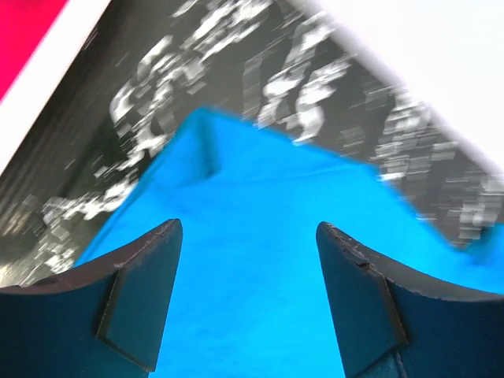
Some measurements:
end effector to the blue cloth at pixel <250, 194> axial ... 11.0 centimeters.
